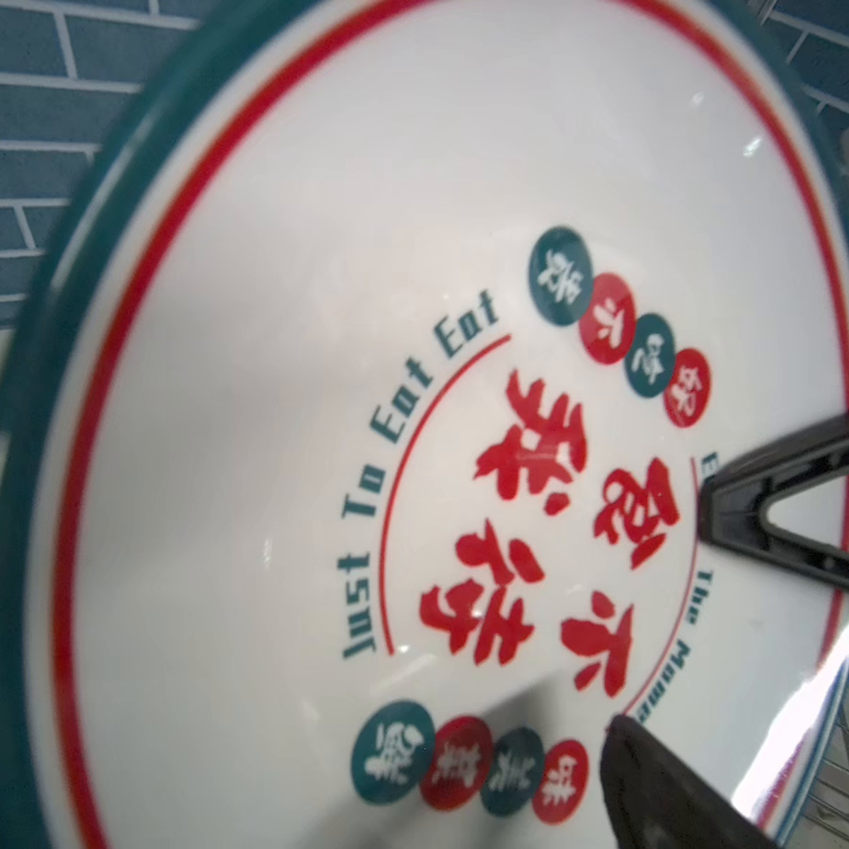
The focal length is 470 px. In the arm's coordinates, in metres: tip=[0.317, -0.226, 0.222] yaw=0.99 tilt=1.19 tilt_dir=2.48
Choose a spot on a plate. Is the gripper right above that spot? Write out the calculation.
Plate: pixel (451, 281)
Spot straight below the gripper: (369, 740)
Error right in the picture: about 0.003 m
Error up in the picture: about 0.058 m
Picture right, in the arm's axes = (cos(yaw), sin(yaw)) = (cos(0.99), sin(0.99)) = (0.549, 0.836)
Picture up, in the arm's axes = (-sin(yaw), cos(yaw)) = (-0.836, 0.549)
Move = error right * picture right + error up * picture up = 0.003 * (0.549, 0.836) + 0.058 * (-0.836, 0.549) = (-0.047, 0.034) m
New position = tip + move = (0.317, -0.226) + (-0.047, 0.034) = (0.270, -0.192) m
Distance to move = sqrt((-0.047)^2 + 0.034^2) = 0.058 m
Lined up (within 0.02 m)? 0.058 >= 0.02, so no
